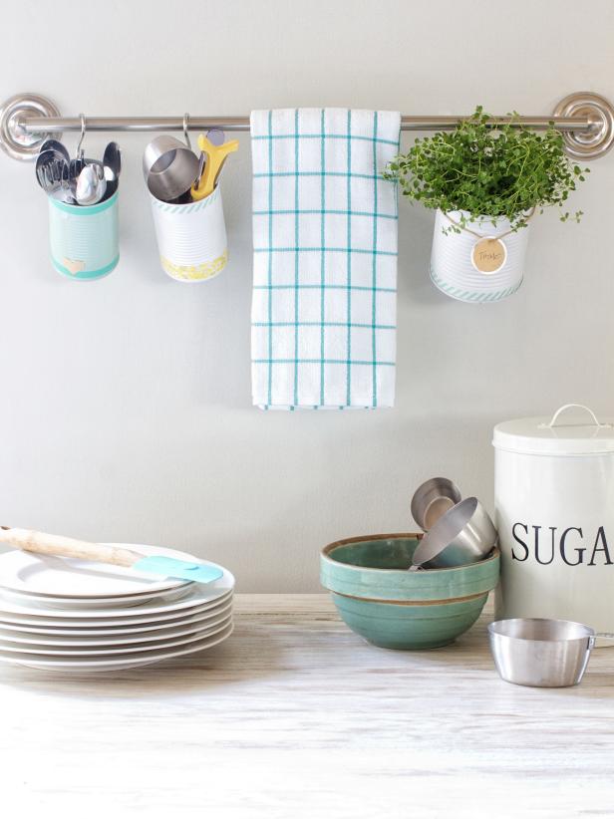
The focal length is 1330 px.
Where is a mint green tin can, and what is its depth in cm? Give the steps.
Position in the image: (84, 238)
Opposite edges: (83, 205), (86, 280)
Size in pixels = sqrt((86 - 83)^2 + (280 - 205)^2) = 75 px
Real size: about 8.0 cm
Distance from the camera = focal length * real size / size in pixels = 1330 * 8.0 / 75 = 141.9 cm
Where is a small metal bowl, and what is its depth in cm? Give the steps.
Position in the image: (540, 651)
Opposite edges: (490, 647), (589, 655)
Size in pixels = sqrt((589 - 490)^2 + (655 - 647)^2) = 99 px
Real size: about 9.4 cm
Distance from the camera = focal length * real size / size in pixels = 1330 * 9.4 / 99 = 126.3 cm
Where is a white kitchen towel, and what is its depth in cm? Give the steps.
Position in the image: (323, 258)
Opposite edges: (323, 109), (323, 408)
Size in pixels = 408 - 109 = 299 px
Real size: about 32.5 cm
Distance from the camera = focal length * real size / size in pixels = 1330 * 32.5 / 299 = 144.6 cm
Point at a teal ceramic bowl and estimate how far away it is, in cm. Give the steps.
Position in the image: (404, 592)
Opposite edges: (320, 574), (481, 608)
Size in pixels = sqrt((481 - 320)^2 + (608 - 574)^2) = 165 px
Real size: about 16.3 cm
Distance from the camera = focal length * real size / size in pixels = 1330 * 16.3 / 165 = 131.4 cm
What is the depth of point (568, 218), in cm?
151.8
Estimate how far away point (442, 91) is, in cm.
151.3
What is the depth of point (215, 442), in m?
1.55
